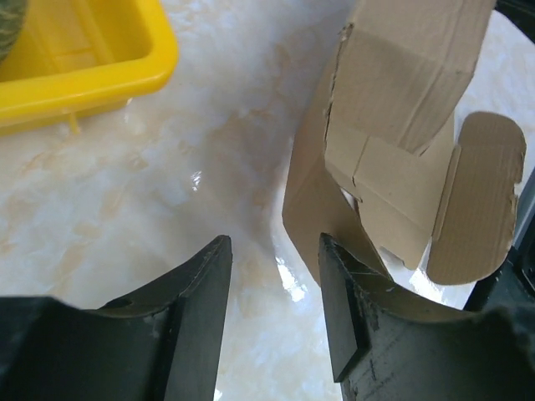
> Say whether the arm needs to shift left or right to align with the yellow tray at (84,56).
left
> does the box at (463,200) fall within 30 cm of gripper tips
yes
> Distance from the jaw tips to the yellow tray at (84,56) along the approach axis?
~96 mm
